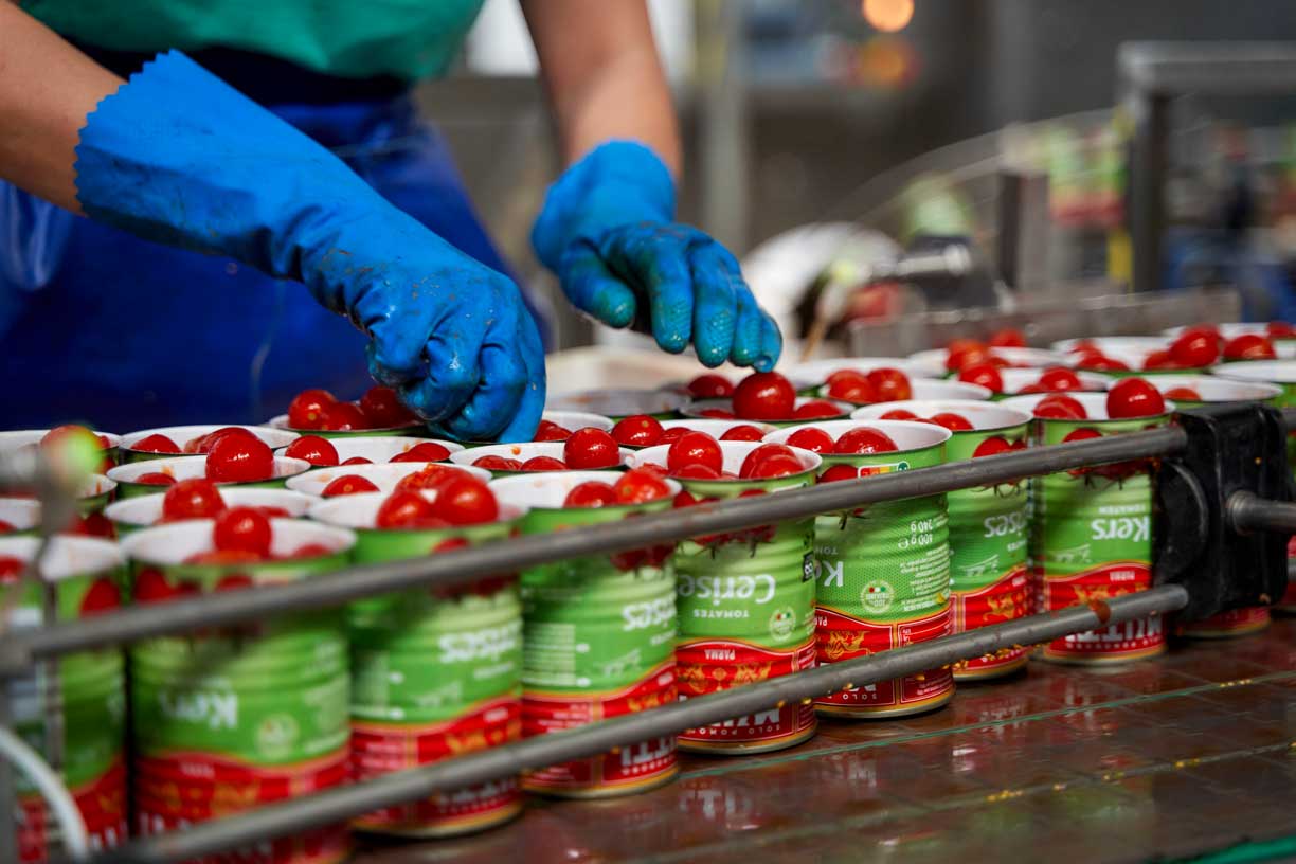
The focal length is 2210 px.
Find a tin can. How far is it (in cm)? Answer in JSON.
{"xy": [430, 673], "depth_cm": 73.4}
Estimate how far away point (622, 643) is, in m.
0.77
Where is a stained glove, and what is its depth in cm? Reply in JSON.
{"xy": [318, 243], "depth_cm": 96.9}
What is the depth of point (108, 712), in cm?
70.7
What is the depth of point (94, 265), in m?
1.21
